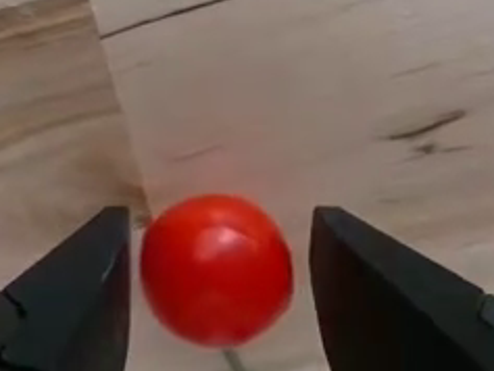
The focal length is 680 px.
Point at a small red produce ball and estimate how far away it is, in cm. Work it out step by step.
Position in the image: (215, 271)
Endpoints: (189, 341), (282, 237)
Size in the image = sqrt((282 - 189)^2 + (341 - 237)^2) = 140 px
True size ≈ 2.3 cm
Depth = focal length * true size / size in the image = 680 * 2.3 / 140 = 11.2 cm
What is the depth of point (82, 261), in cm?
8.3
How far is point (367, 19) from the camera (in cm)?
11.2
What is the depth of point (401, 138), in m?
0.119
